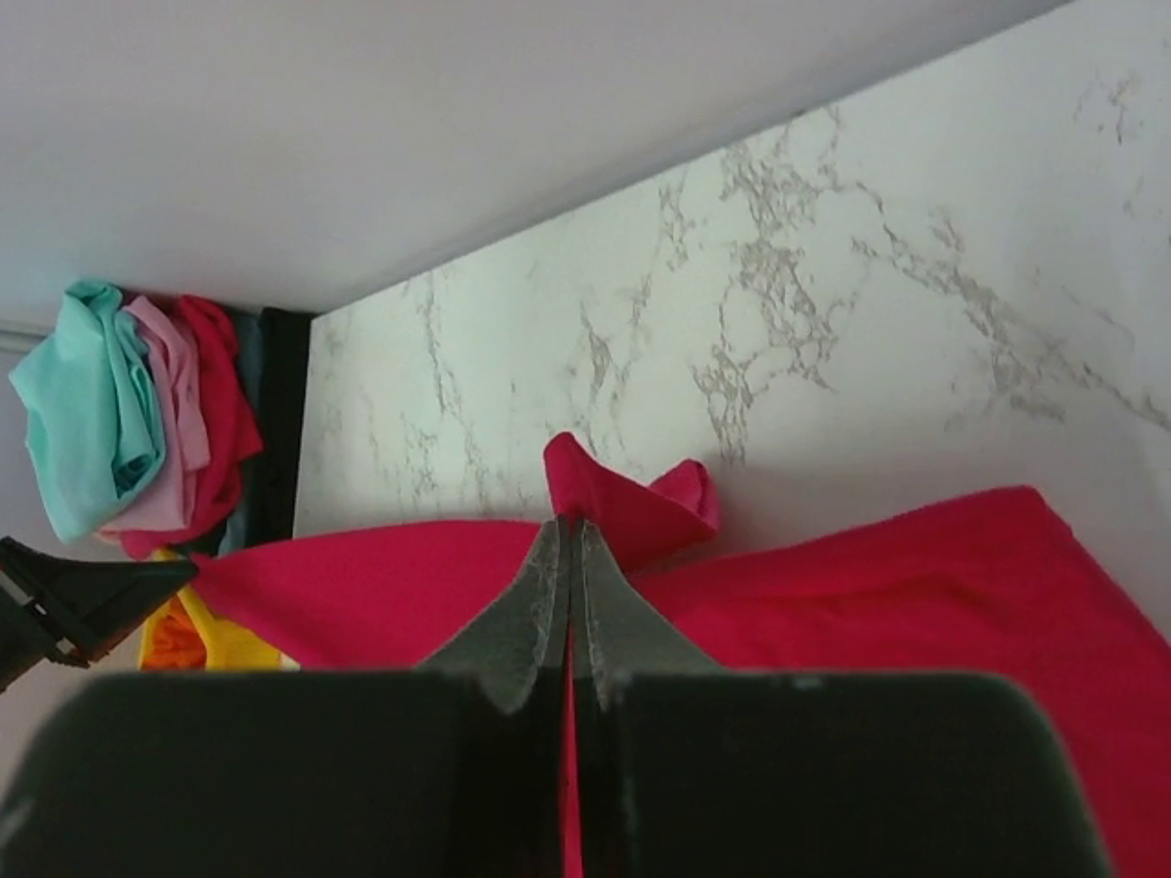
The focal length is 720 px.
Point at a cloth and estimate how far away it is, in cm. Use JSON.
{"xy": [96, 439], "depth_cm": 57.0}
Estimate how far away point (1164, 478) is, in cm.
18.6
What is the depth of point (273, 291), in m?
0.600
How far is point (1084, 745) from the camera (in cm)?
19.2
